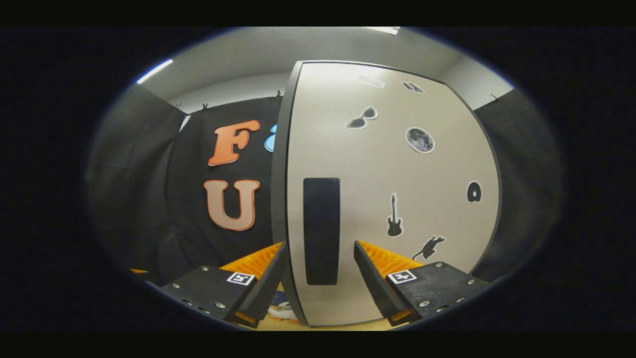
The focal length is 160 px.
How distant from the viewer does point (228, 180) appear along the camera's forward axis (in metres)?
0.675

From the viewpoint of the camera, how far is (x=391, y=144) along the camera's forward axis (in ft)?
0.613

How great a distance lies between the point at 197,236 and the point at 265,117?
2.676 ft

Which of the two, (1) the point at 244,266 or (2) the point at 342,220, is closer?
(1) the point at 244,266

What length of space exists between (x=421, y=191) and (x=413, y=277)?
0.489 feet

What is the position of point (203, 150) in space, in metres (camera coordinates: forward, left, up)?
(0.695, 0.648, 0.204)

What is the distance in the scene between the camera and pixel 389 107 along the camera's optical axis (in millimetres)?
198

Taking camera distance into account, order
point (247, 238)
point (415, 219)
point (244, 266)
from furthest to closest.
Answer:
1. point (247, 238)
2. point (415, 219)
3. point (244, 266)

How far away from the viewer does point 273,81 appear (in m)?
1.243

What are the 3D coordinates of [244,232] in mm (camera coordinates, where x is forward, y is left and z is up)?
(653, 351, -265)

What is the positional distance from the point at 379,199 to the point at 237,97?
5.523 feet

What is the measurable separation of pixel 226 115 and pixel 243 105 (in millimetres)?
120

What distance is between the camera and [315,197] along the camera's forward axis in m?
0.178

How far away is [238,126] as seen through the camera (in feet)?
2.308

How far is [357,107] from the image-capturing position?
0.643 feet

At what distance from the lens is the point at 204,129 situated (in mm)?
709

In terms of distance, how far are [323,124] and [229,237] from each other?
757mm

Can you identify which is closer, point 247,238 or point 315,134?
point 315,134

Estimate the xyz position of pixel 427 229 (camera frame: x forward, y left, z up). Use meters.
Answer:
(0.171, -0.149, -0.072)

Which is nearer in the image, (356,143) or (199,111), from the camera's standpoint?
(356,143)

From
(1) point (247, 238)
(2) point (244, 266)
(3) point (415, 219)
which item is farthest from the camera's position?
(1) point (247, 238)

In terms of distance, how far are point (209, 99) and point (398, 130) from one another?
1895mm

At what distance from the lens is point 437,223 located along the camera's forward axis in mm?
173
